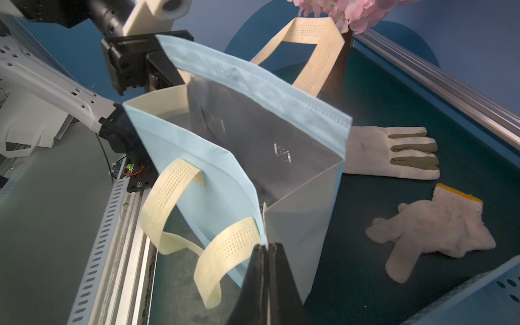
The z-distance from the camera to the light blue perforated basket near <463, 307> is twenty-one centimetres.
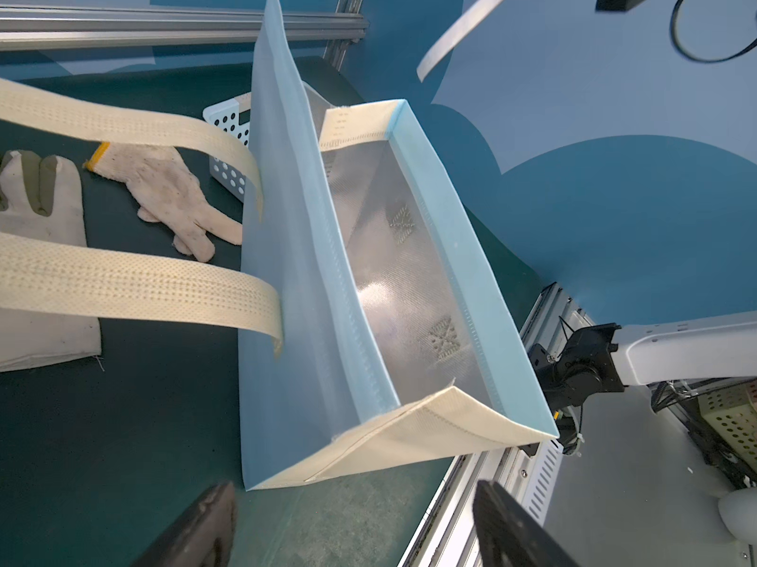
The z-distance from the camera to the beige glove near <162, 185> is forty centimetres.
